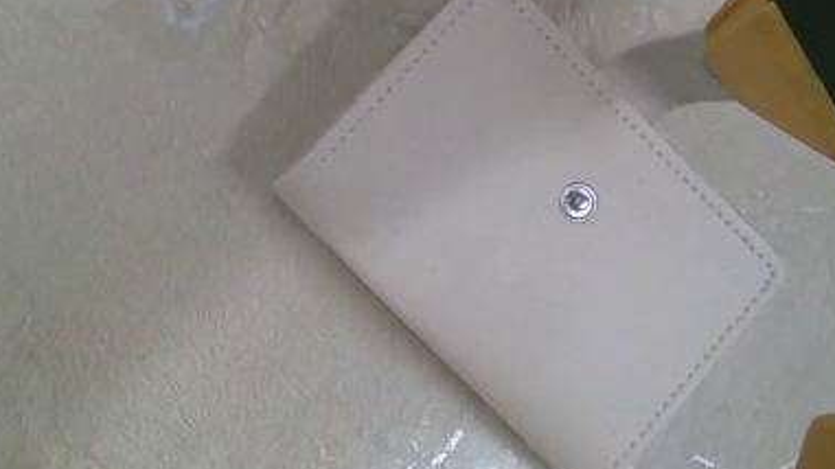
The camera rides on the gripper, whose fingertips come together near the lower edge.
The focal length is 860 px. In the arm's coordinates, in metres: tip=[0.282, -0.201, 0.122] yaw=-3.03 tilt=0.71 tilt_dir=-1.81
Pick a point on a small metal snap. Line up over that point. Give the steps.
Small metal snap: pixel (579, 202)
Going straight down, the gripper lands at: (230, 390)
Error right in the image ≈ 0.074 m
Error up in the image ≈ 0.043 m
Image right, in the arm's axes = (cos(yaw), sin(yaw)) = (cos(-3.03), sin(-3.03)) = (-0.994, -0.111)
Image up, in the arm's axes = (-sin(yaw), cos(yaw)) = (0.111, -0.994)
Move = error right × image right + error up × image up = 0.074 × (-0.994, -0.111) + 0.043 × (0.111, -0.994) = (-0.069, -0.051) m
New position = tip + move = (0.282, -0.201) + (-0.069, -0.051) = (0.213, -0.252) m
Length of the move = √((-0.069)² + (-0.051)²) = 0.086 m
Lined up already (within 0.02 m)? 0.086 ≥ 0.02, so no
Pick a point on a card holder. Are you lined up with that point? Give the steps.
Card holder: pixel (524, 226)
Going straight down, the gripper lands at: (230, 390)
Error right in the image ≈ 0.062 m
Error up in the image ≈ 0.037 m
Image right, in the arm's axes = (cos(yaw), sin(yaw)) = (cos(-3.03), sin(-3.03)) = (-0.994, -0.111)
Image up, in the arm's axes = (-sin(yaw), cos(yaw)) = (0.111, -0.994)
Move = error right × image right + error up × image up = 0.062 × (-0.994, -0.111) + 0.037 × (0.111, -0.994) = (-0.058, -0.044) m
New position = tip + move = (0.282, -0.201) + (-0.058, -0.044) = (0.224, -0.245) m
Length of the move = √((-0.058)² + (-0.044)²) = 0.073 m
Lined up (within 0.02 m)? 0.073 ≥ 0.02, so no
